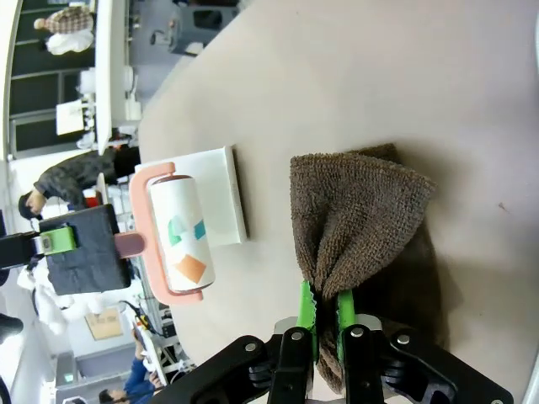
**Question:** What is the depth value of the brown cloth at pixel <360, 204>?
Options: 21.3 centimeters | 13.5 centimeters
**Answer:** 13.5 centimeters

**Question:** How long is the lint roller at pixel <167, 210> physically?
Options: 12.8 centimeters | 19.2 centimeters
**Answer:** 12.8 centimeters

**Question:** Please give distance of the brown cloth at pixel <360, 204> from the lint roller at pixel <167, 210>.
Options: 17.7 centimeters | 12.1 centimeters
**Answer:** 17.7 centimeters

